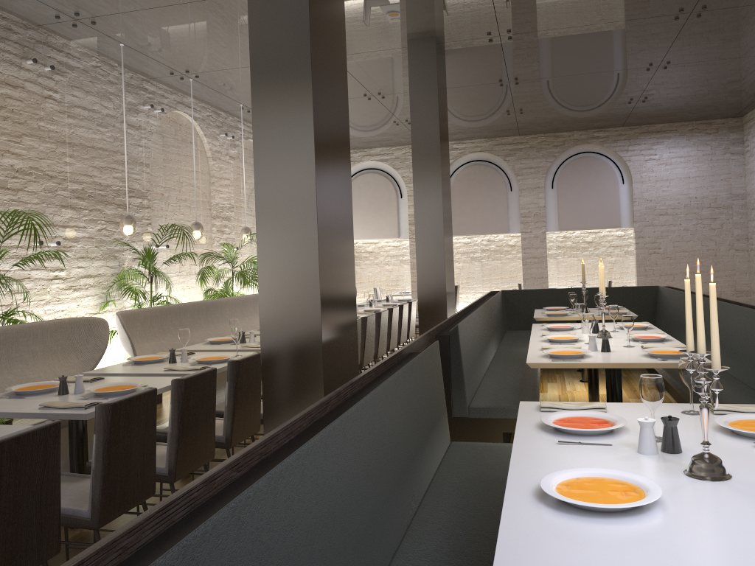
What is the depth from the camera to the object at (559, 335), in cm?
554.0
